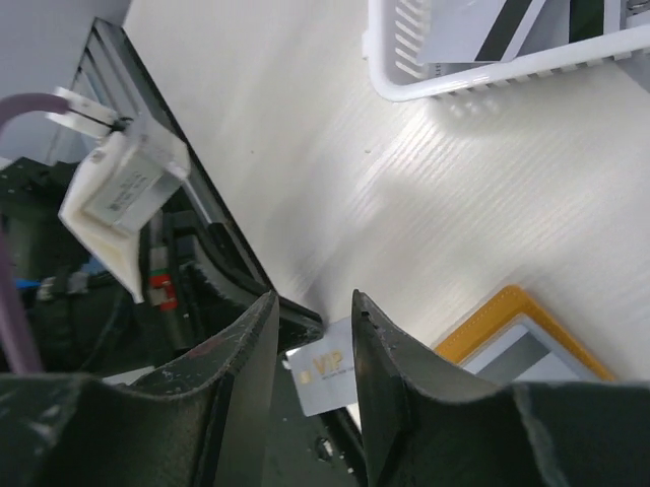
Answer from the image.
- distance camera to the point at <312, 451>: 11.3 inches.
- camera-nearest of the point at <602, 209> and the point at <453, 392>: The point at <453, 392>.
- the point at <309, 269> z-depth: 11.4 inches.
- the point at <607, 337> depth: 7.0 inches.
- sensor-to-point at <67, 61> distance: 20.8 inches.
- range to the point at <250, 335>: 3.9 inches.
